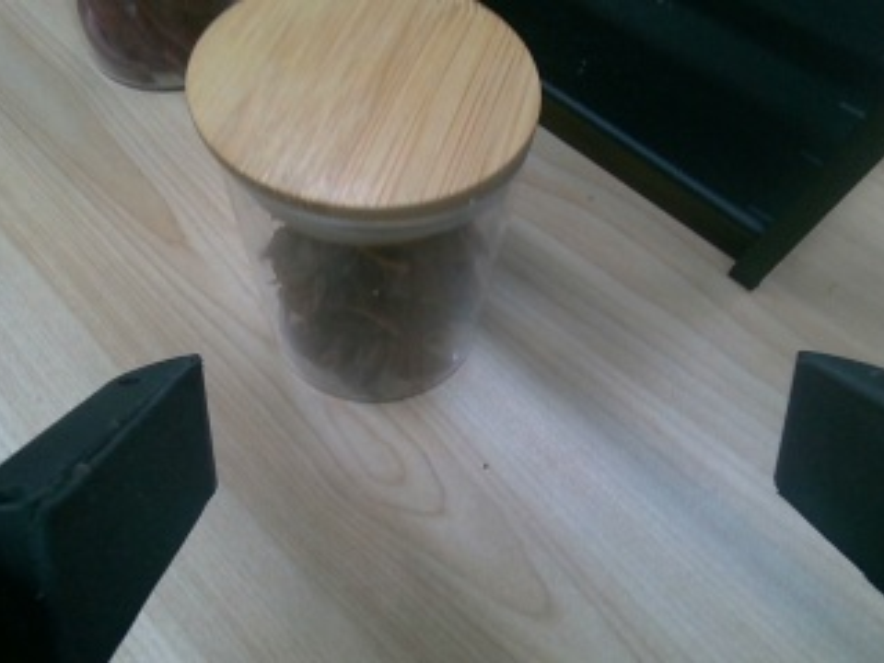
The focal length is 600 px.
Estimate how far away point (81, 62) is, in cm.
23.3
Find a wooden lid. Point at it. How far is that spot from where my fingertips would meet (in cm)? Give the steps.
Where the fingertips would meet: at (482, 366), depth ≈ 11.2 cm
Wooden lid: at (366, 100), depth ≈ 11.1 cm
Ahead = object depth - fingertip depth = 11.1 - 11.2 = -0.1 cm
Right of the fingertips ≈ -2.2 cm
Down from the fingertips ≈ -4.9 cm
Straight-line distance = sqrt(ahead^2 + right^2 + down^2) = sqrt((-0.1)^2 + (-2.2)^2 + (-4.9)^2) = 5.4 cm
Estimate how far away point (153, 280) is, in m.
0.188
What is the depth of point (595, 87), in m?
0.228
